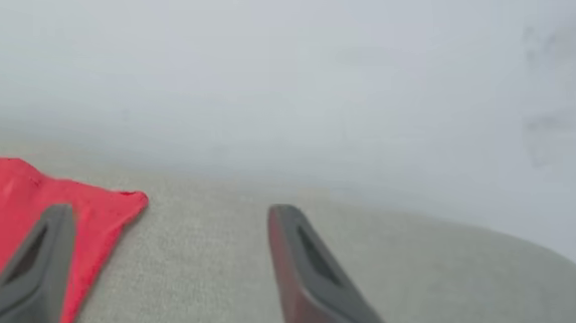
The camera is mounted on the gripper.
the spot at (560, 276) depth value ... 44.6 cm.
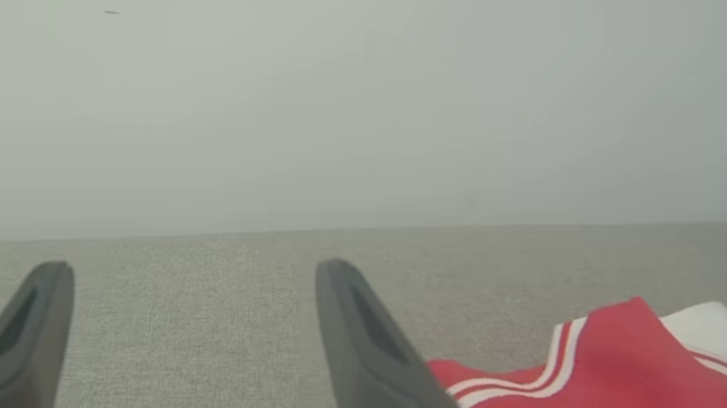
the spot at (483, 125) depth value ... 69.6 cm.
